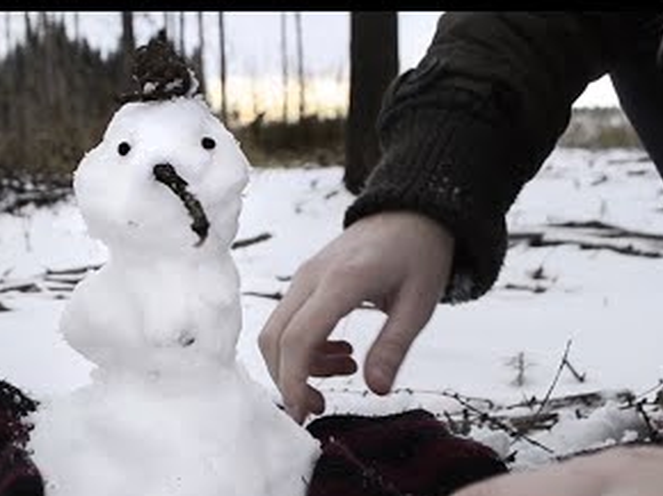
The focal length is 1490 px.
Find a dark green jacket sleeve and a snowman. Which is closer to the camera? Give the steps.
Dark green jacket sleeve: at (485, 124), depth ≈ 95.1 cm
Snowman: at (165, 362), depth ≈ 72.9 cm
Depths: 72.9 < 95.1
Answer: snowman
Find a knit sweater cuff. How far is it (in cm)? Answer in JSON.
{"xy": [446, 188], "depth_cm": 89.6}
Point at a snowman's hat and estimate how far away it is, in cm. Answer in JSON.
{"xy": [161, 74], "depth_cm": 71.5}
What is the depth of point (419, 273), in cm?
85.7
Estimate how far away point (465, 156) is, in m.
0.928
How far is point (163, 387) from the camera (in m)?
0.738
